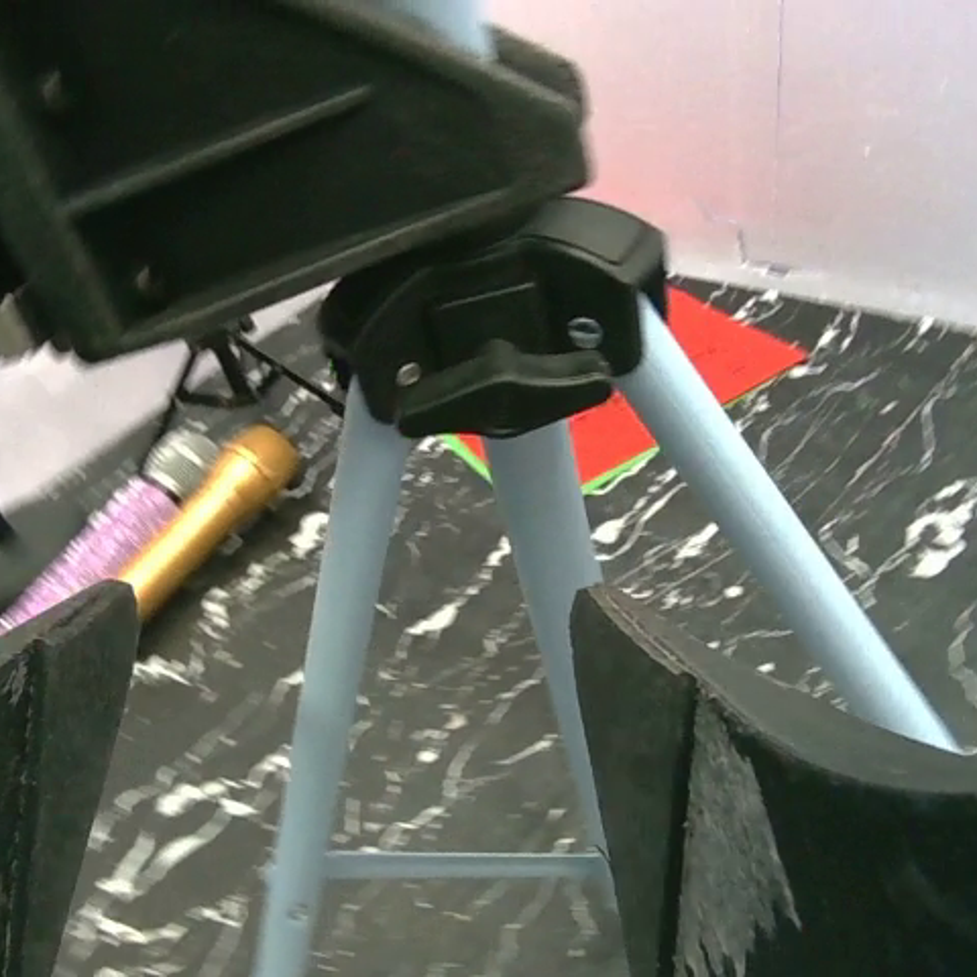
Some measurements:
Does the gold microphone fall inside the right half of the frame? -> No.
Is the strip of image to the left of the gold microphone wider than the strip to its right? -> No.
